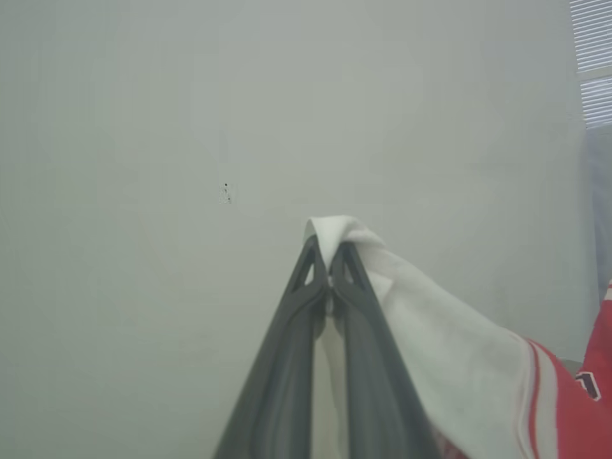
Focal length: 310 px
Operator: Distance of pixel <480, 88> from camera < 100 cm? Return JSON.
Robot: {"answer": true}
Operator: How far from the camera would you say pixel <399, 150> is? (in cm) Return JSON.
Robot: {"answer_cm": 67.9}
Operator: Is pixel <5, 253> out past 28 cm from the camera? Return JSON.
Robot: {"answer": true}
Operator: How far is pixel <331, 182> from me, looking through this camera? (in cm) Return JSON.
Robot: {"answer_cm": 60.9}
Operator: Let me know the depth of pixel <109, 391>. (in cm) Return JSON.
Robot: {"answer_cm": 50.1}
